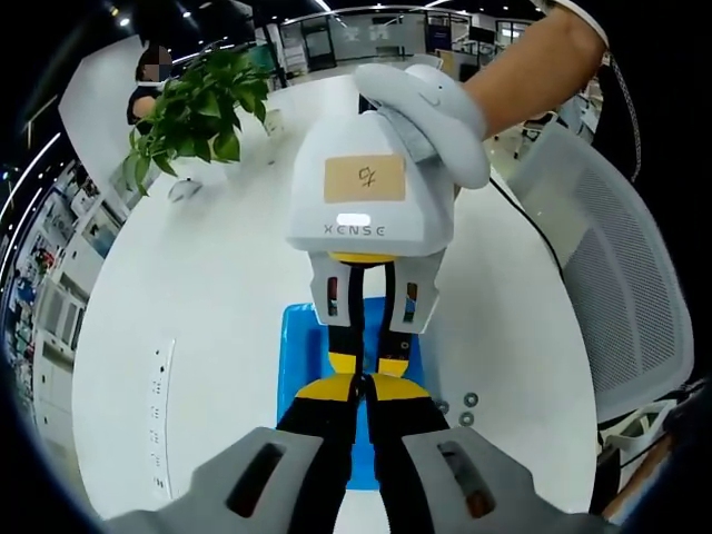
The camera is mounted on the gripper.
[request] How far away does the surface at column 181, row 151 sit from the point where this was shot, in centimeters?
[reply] Looks like 30.5 cm.
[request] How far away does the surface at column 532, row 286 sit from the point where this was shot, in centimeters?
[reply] Looks like 24.7 cm.
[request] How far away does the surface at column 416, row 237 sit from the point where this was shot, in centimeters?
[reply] Looks like 7.0 cm.
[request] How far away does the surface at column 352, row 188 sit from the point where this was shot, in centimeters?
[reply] Looks like 6.9 cm.
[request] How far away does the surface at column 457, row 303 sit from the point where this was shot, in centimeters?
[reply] Looks like 25.2 cm.
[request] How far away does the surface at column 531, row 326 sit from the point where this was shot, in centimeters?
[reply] Looks like 21.9 cm.
